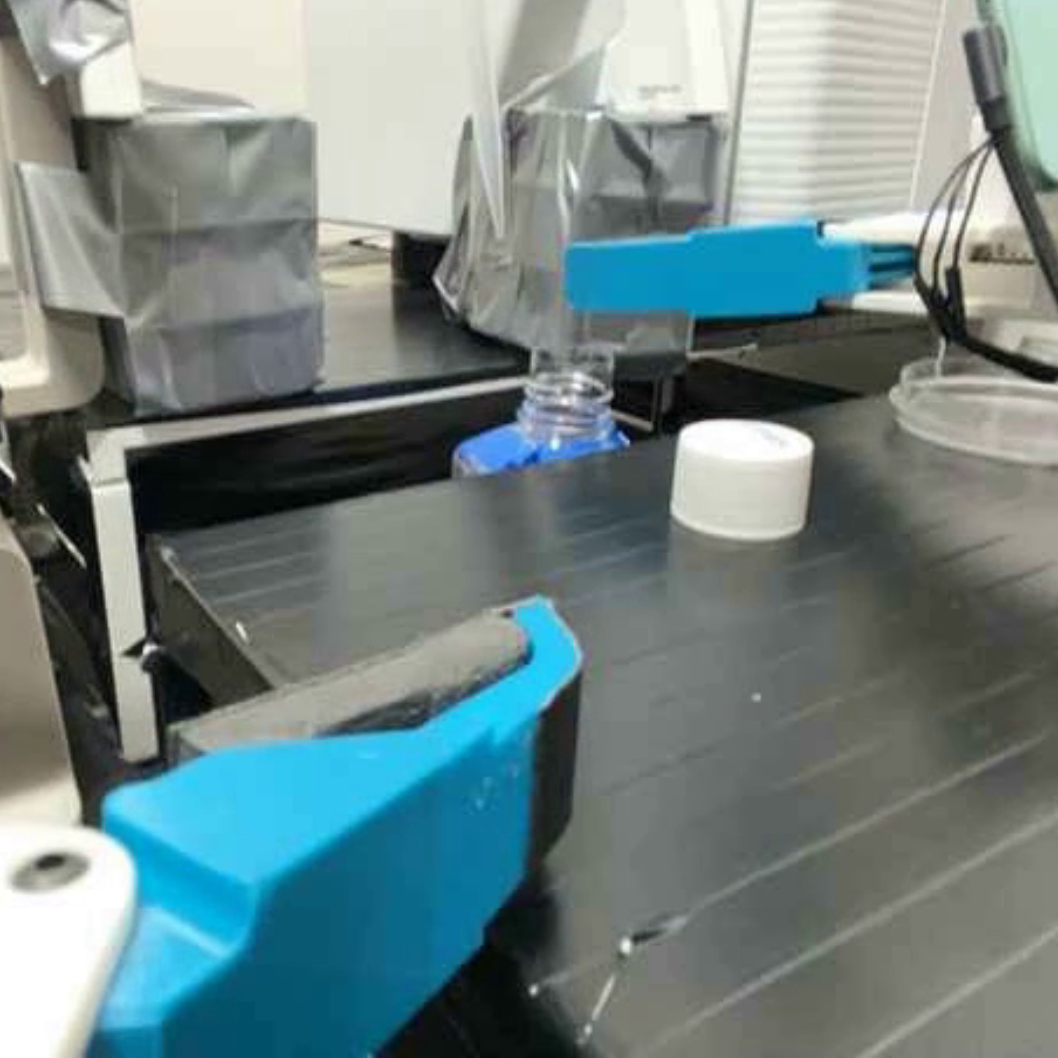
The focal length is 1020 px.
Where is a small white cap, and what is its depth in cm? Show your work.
Pixel: (743, 473)
Endpoints: (674, 472), (809, 487)
Span in the image = √((809 - 674)² + (487 - 472)²) = 136 px
Physical span ≈ 3.7 cm
Depth = focal length × physical span / span in the image = 1020 × 3.7 / 136 = 27.8 cm
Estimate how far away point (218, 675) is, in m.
0.26
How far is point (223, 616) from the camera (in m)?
0.25
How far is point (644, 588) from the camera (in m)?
0.26
